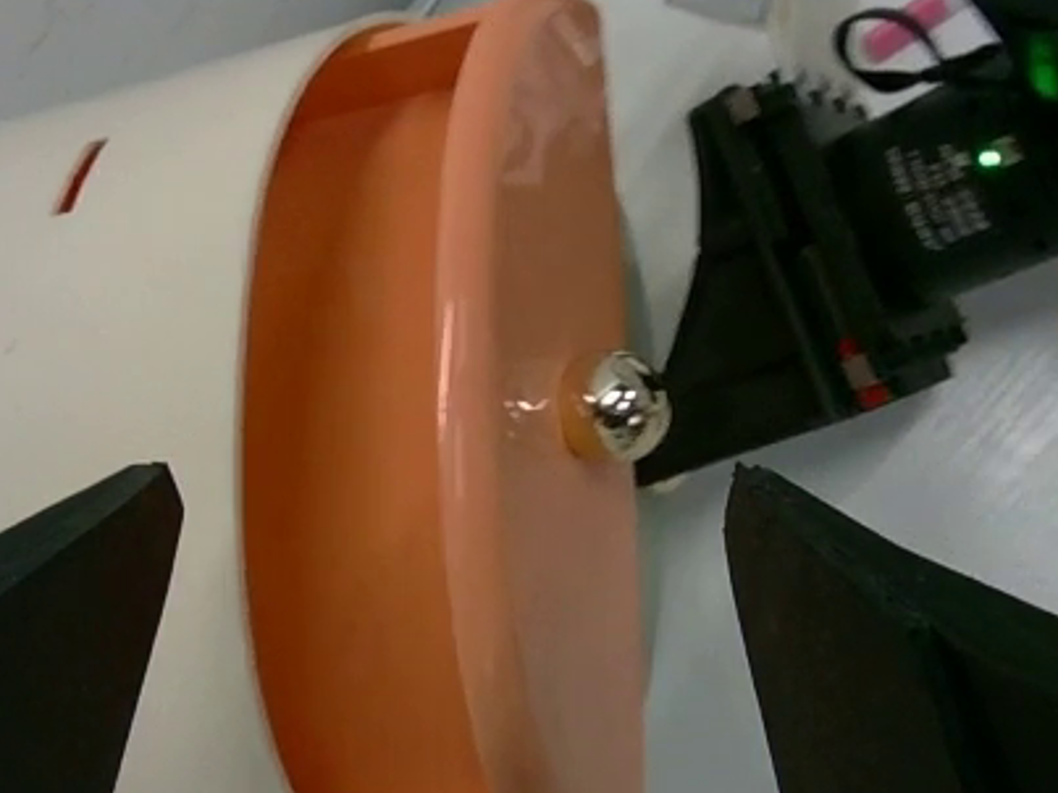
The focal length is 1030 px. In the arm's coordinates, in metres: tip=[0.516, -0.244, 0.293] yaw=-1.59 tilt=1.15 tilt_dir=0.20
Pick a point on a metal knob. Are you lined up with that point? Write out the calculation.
Metal knob: at (615, 405)
Going straight down, the gripper lands at: (779, 555)
Offset right in the image: about 0.008 m, ignoring height (the point only appears left of the landing spot because of the viewpoint)
Offset up in the image: about 0.021 m
Image right, in the arm's axes = (cos(yaw), sin(yaw)) = (cos(-1.59), sin(-1.59)) = (-0.019, -1.000)
Image up, in the arm's axes = (-sin(yaw), cos(yaw)) = (1.000, -0.019)
Move = offset right * image right + offset up * image up = 0.008 * (-0.019, -1.000) + 0.021 * (1.000, -0.019) = (0.021, -0.008) m
Target = tip + move = (0.516, -0.244) + (0.021, -0.008) = (0.537, -0.252) m
Length of the move = sqrt(0.021^2 + (-0.008)^2) = 0.022 m
Lined up (within 0.02 m)? 0.022 >= 0.02, so no
